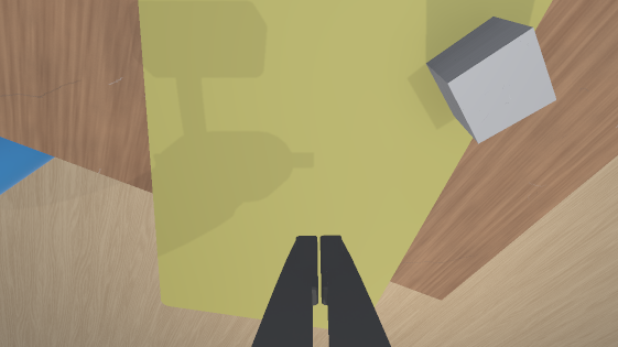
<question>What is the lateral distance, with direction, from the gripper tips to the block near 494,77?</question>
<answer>Probably 10.2 cm right.</answer>
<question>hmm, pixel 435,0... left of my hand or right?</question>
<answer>Hmm, right.</answer>
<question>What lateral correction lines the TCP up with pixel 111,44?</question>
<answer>Estimate: 13.8 cm left.</answer>
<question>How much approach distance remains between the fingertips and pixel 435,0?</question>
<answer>15.5 cm more.</answer>
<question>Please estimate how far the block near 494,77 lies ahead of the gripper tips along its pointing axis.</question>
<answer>About 10.7 cm along the axis.</answer>
